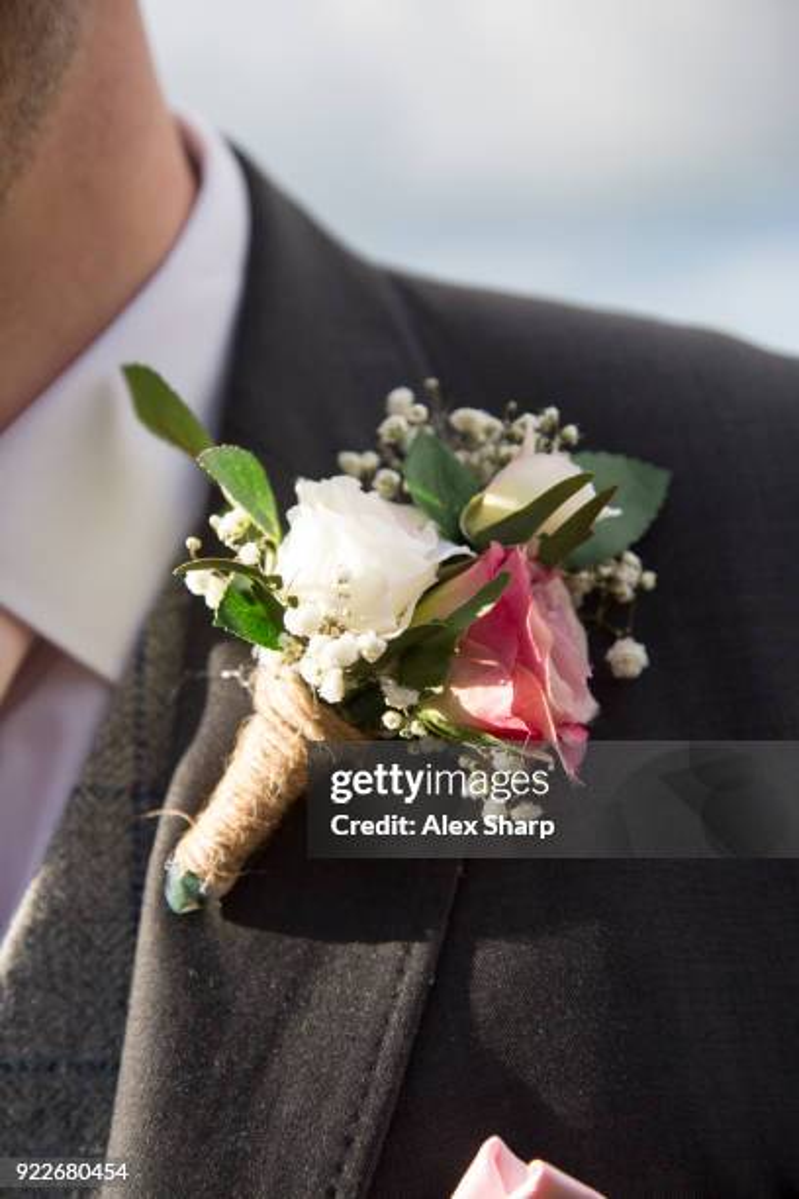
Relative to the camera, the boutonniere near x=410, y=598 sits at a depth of 37.3 cm.
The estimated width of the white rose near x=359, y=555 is 2.7 cm.
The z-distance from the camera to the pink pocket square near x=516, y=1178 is 38.4 cm.
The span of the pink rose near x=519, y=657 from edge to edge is 2.6 cm.
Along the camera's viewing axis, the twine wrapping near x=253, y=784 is 40.9 cm out.
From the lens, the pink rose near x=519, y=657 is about 37.7 cm away.
